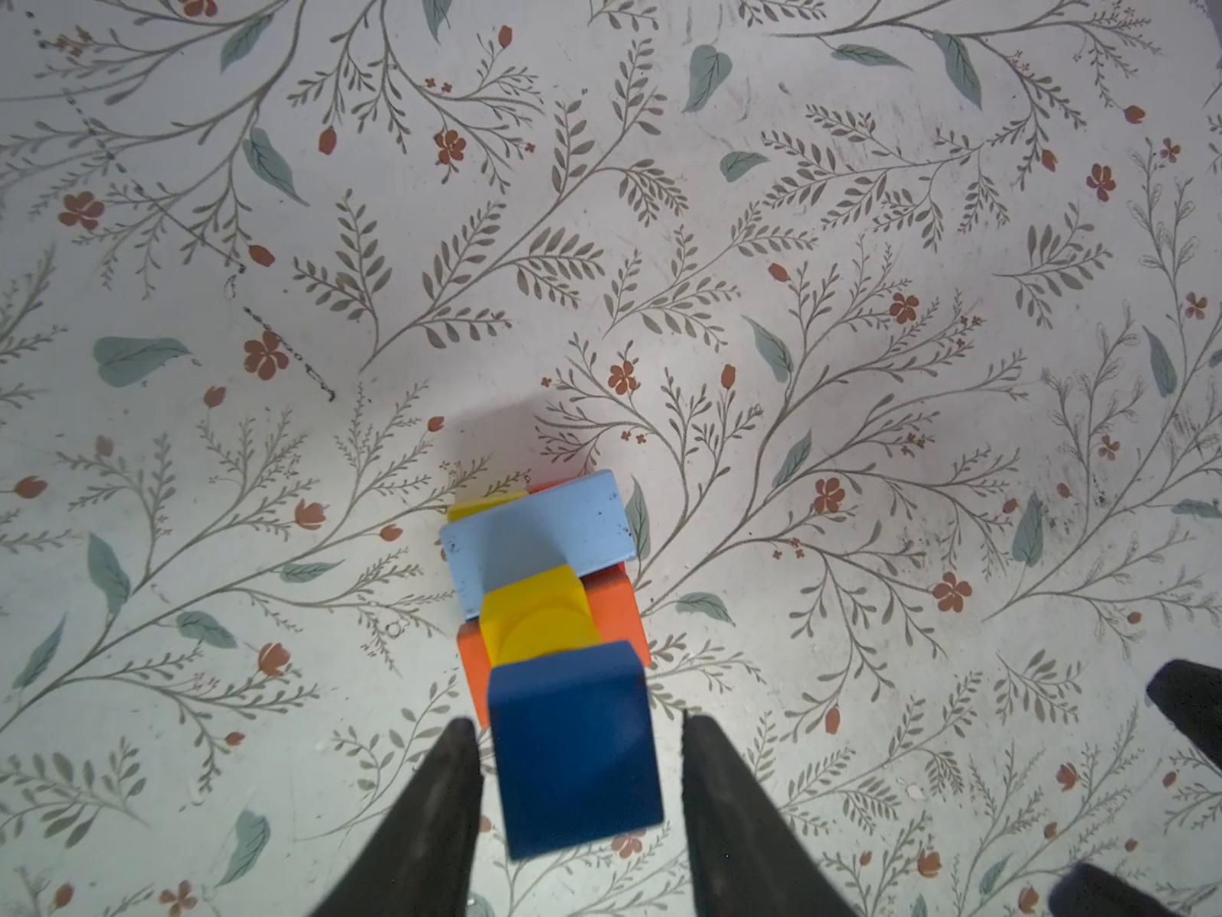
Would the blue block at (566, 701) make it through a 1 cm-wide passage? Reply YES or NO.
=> NO
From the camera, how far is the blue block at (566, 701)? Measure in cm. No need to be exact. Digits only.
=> 9
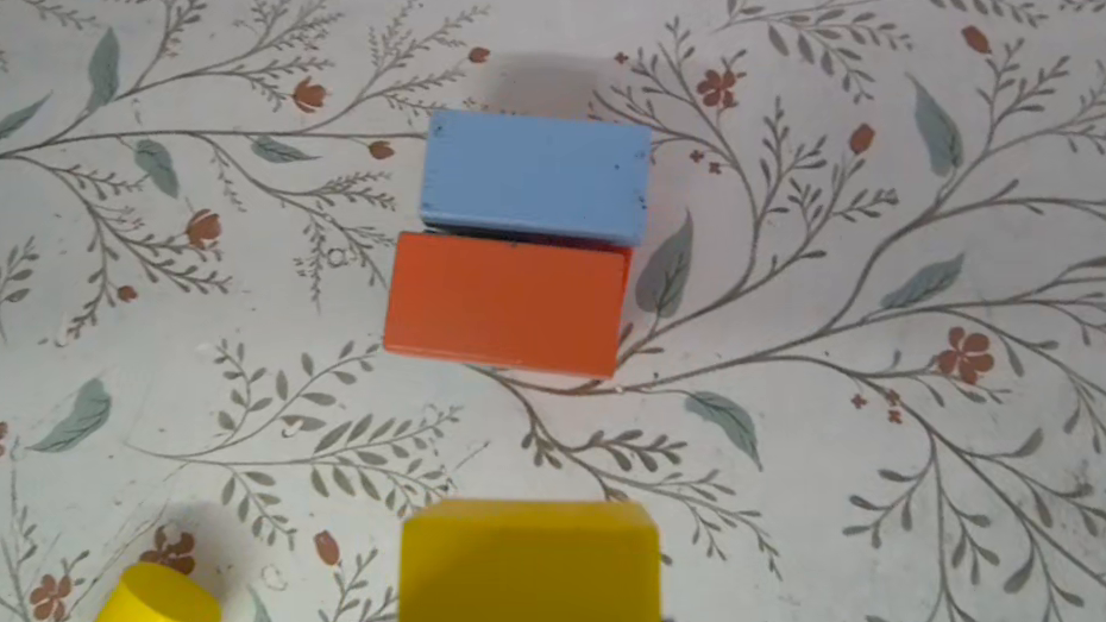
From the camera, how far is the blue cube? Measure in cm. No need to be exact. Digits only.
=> 21
